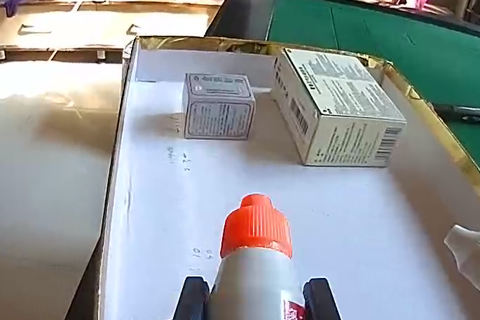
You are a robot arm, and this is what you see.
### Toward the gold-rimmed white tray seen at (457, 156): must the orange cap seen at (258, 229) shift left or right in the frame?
right

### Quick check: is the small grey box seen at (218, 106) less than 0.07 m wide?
Yes

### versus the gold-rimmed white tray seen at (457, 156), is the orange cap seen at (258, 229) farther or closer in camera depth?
closer

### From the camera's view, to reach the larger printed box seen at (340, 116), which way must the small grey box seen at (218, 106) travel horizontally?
right

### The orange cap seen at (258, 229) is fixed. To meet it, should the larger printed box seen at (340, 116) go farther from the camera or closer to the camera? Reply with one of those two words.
closer

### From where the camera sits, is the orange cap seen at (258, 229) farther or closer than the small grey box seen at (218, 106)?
closer

